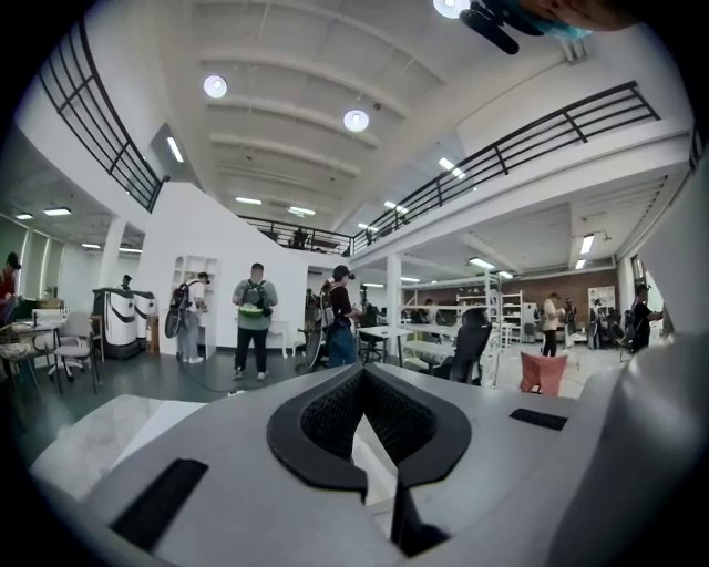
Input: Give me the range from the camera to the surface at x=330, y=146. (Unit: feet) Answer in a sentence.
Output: From the viewpoint of this photo, the surface at x=330, y=146 is 13.2 feet away.
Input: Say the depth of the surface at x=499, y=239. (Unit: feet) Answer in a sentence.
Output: The distance between the lens and the surface at x=499, y=239 is 9.3 feet.
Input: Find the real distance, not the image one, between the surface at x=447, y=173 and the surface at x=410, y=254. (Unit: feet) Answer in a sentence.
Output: The straight-line distance between the surface at x=447, y=173 and the surface at x=410, y=254 is 7.0 feet.
